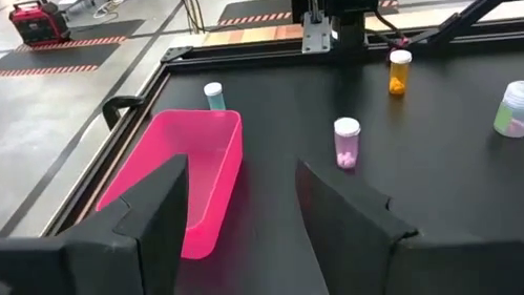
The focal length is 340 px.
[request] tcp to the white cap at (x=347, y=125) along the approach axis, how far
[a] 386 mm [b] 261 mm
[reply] b
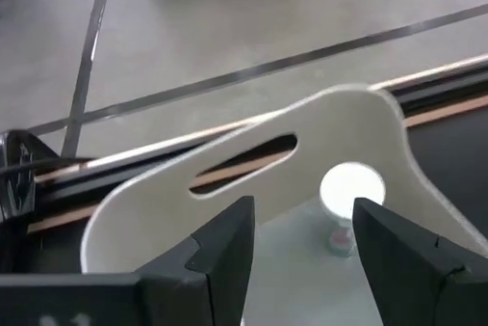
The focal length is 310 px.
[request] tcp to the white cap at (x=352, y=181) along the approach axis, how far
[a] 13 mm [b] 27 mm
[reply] b
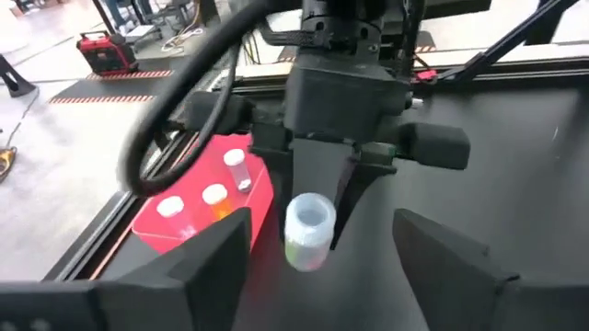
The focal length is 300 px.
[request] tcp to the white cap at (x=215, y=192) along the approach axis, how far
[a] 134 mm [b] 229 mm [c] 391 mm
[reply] b
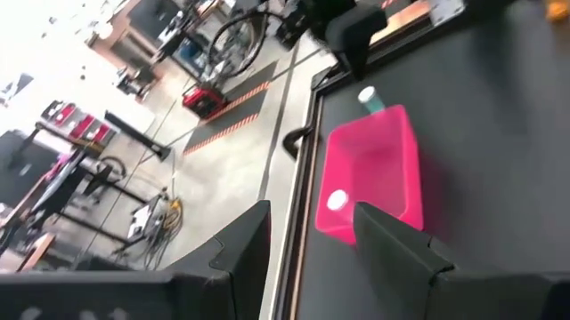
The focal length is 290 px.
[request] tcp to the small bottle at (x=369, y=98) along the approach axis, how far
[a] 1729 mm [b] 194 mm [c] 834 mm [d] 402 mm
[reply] d
